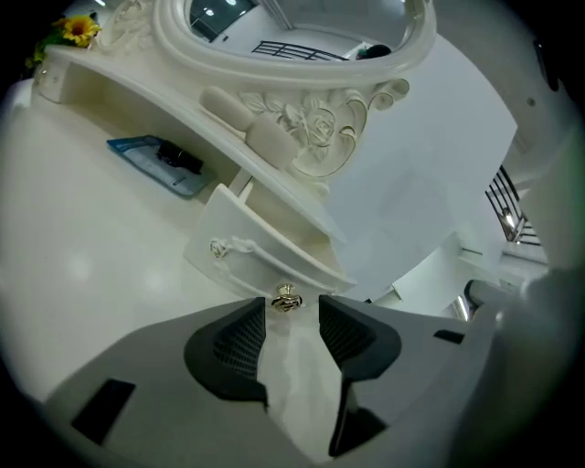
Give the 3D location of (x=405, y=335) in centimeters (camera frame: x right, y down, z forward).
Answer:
(4.5, 4.1, 3.8)

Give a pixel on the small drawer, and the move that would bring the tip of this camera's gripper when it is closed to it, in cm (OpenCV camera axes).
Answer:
[260, 265], offset (-3.1, -2.9, -1.3)

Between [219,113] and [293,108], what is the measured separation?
0.127 m

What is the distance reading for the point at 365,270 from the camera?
48.4cm

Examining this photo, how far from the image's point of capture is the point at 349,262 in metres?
0.508

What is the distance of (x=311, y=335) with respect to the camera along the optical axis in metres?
0.143

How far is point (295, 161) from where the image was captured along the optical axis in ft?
0.785

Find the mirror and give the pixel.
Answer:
(301, 26)

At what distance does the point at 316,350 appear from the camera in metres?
0.131

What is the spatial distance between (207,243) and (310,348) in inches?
6.01

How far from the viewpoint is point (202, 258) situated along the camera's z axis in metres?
0.097

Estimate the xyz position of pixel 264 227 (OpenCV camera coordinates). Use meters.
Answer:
(-0.017, -0.003, 0.085)

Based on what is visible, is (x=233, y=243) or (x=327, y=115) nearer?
(x=233, y=243)

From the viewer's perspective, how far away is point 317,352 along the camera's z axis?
13.0 centimetres

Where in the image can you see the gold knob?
[287,299]

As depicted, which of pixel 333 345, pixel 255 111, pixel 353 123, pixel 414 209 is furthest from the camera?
pixel 414 209

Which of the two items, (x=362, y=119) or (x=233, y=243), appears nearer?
(x=233, y=243)

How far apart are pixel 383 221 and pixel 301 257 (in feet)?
1.599

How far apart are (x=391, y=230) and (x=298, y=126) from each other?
461 mm

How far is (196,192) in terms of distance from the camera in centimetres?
16.8
